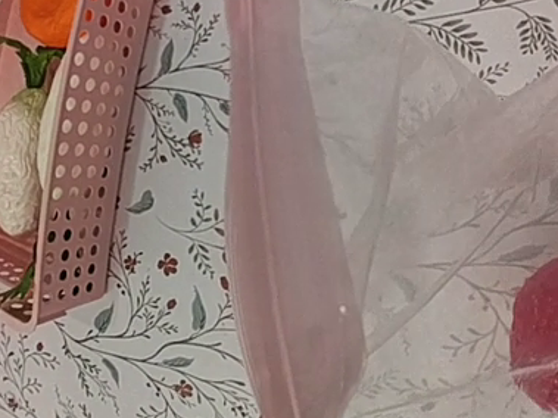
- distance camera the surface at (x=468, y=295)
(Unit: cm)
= 27.8
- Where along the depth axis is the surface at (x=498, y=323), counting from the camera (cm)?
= 27.1
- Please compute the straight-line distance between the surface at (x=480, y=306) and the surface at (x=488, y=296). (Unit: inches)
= 0.3
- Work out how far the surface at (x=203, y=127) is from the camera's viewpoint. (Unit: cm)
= 34.3
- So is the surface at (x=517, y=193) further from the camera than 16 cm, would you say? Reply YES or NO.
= YES
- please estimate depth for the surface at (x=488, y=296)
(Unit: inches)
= 10.8
